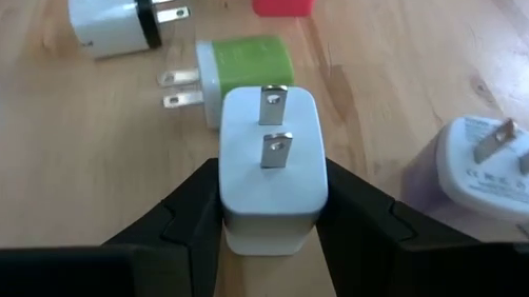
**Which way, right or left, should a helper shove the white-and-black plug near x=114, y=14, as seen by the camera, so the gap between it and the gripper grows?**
left

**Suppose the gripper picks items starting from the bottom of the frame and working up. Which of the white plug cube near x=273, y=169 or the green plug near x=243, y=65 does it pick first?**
the white plug cube

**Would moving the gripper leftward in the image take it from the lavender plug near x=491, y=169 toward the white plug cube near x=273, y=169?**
yes

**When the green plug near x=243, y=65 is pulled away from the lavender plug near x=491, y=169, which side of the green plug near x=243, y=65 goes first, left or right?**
left

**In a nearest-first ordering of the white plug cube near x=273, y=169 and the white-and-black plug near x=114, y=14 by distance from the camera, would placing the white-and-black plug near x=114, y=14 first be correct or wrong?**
wrong

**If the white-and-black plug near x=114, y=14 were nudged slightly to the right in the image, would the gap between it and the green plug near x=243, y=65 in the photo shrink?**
yes

